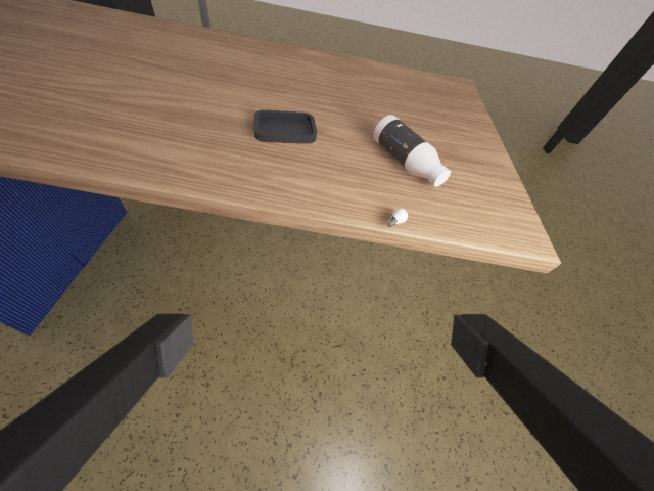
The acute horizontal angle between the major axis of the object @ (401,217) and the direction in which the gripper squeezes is 43 deg.
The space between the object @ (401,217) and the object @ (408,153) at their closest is 0.081 metres.
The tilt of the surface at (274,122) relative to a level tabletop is 2 deg.
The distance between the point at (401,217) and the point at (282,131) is 0.265 metres.
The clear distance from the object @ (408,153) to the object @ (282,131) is 0.099 metres.
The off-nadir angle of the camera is 38 deg.
